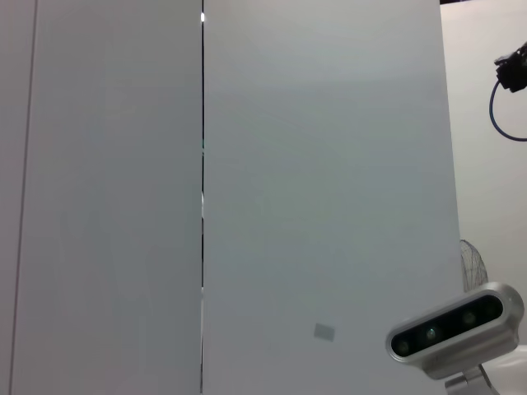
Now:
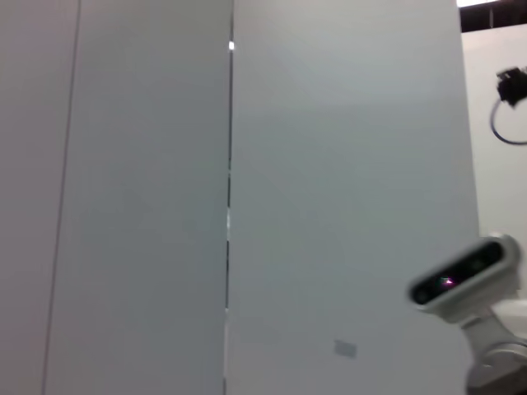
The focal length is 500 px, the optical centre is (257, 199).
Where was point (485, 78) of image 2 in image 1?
[458, 52]
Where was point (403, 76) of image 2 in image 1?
[382, 52]
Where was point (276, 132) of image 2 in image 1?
[251, 110]
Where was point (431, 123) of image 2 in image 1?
[410, 100]
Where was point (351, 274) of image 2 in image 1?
[329, 257]
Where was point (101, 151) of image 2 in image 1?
[63, 134]
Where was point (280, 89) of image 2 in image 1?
[254, 64]
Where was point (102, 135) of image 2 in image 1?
[64, 116]
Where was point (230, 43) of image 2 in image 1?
[202, 14]
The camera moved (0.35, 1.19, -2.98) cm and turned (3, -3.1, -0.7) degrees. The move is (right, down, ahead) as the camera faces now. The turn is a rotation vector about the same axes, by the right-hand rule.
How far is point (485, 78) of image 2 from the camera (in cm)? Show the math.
Same point in image 1: (458, 52)
Lens distortion: small
Without the rotation = (458, 52) rotated by (-3, 3.1, 0.7) degrees = (489, 80)
Disparity in x = 489 - 485 = 4 px, too small to triangulate
Depth by eye ~ 235.2 cm
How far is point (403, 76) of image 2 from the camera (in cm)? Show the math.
Same point in image 1: (382, 52)
Lens distortion: small
Without the rotation = (382, 52) rotated by (-3, 3.1, 0.7) degrees = (411, 80)
Disparity in x = 411 - 403 = 8 px, too small to triangulate
Depth by eye ~ 82.4 cm
